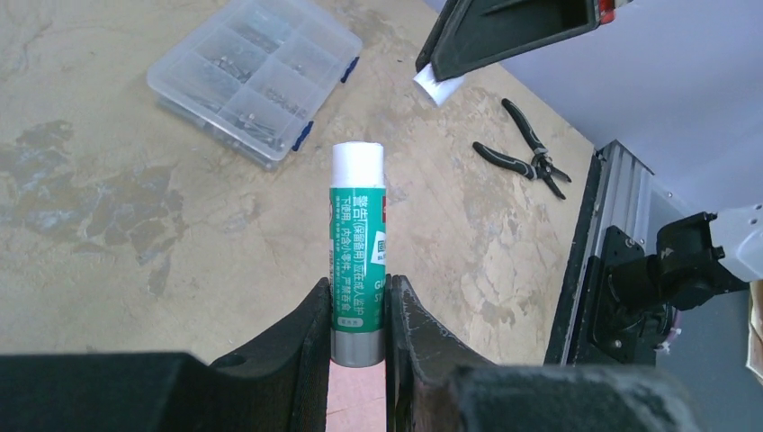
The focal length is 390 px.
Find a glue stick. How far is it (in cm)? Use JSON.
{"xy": [358, 191], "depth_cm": 12.4}
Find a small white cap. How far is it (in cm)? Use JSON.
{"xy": [438, 90], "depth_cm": 19.5}
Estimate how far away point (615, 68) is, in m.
0.610
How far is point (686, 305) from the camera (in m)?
0.461
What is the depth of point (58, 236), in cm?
29.1
